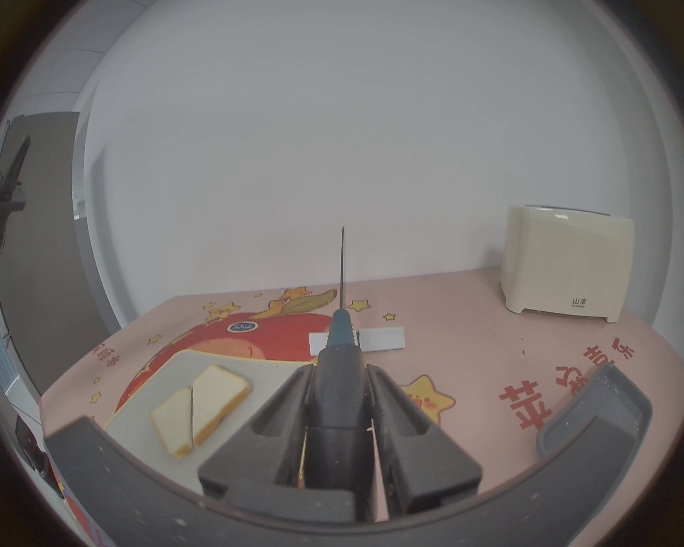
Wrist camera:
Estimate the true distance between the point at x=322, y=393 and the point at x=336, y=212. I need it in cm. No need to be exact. Straight line: 38 cm.
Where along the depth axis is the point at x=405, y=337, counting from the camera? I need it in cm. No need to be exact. Roughly 23 cm.
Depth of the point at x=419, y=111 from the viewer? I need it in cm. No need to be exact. I'd estimate 30 cm.
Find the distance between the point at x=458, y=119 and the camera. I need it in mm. 295 mm, roughly.
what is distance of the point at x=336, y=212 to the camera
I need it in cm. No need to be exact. The point at x=336, y=212 sits about 40 cm away.
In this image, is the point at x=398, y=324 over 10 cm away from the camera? Yes
